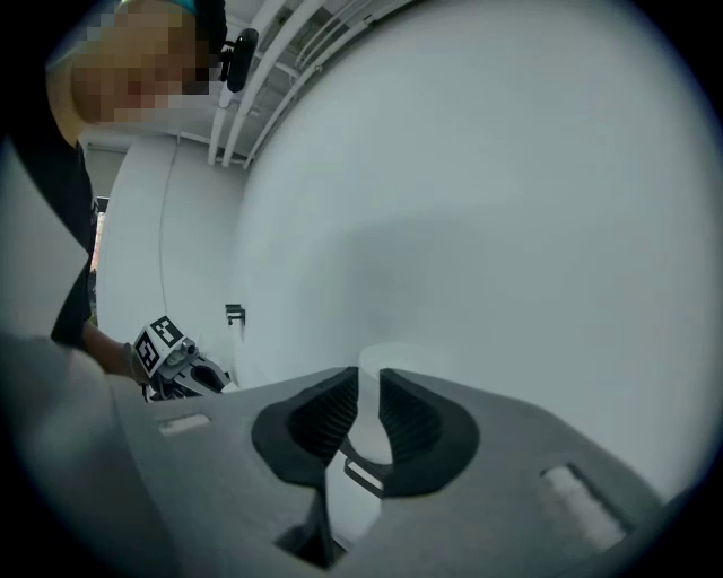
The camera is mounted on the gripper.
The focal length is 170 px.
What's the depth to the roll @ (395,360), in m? I'd estimate 0.243 m.
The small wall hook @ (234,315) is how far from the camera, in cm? It's roughly 88.7 cm from the lens.
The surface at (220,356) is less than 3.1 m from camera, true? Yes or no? Yes
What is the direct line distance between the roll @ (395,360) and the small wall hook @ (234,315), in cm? It's about 105.4 cm.
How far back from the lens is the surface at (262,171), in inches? Depth: 41.9 in.
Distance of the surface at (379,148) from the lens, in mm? Looks like 293 mm.
